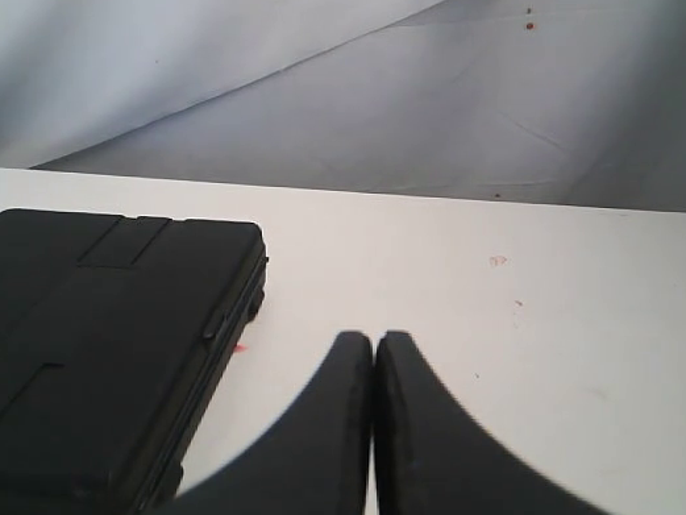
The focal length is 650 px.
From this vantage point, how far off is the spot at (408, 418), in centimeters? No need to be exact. 9 cm.
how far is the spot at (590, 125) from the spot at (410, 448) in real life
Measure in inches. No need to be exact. 37 in.
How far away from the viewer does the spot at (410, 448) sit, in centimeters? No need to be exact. 8 cm.
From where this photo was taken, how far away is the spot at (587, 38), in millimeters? 857 mm.
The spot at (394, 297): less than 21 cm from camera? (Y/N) N.
